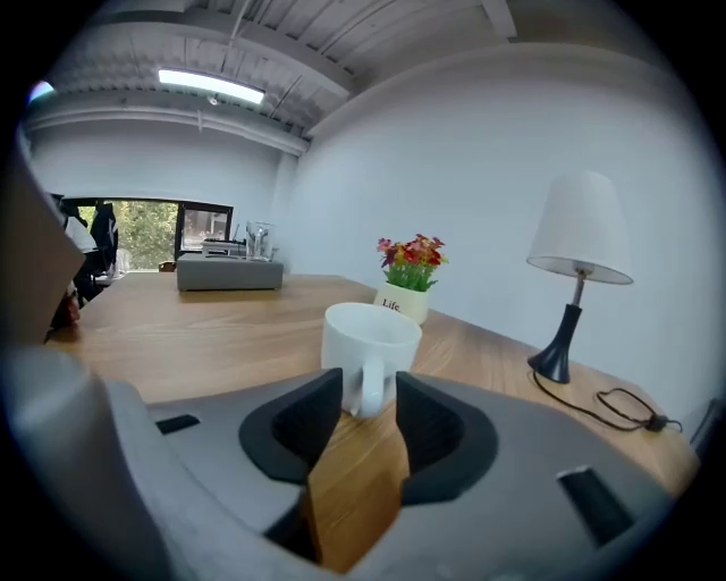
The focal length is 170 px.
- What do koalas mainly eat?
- Koalas mainly eat eucalyptus leaves.
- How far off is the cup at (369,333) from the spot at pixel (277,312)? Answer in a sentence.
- The spot at pixel (277,312) and the cup at (369,333) are 213 mm apart.
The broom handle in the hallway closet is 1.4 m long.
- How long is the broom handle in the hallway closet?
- 1.4 m
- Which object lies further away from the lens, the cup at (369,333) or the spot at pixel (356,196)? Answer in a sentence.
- Comparing the cup at (369,333) with the spot at pixel (356,196), the object at greater depth is the spot at pixel (356,196).
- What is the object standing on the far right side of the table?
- It is a table lamp with a white shade and a dark base.
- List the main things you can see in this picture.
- Mug, potted flowers, lamp, grey box, wooden table, gripper, window, ceiling light.
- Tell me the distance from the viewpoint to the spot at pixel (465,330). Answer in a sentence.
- From the look of it, the spot at pixel (465,330) is 381 mm from the camera.
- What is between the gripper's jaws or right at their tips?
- The handle of a white mug.
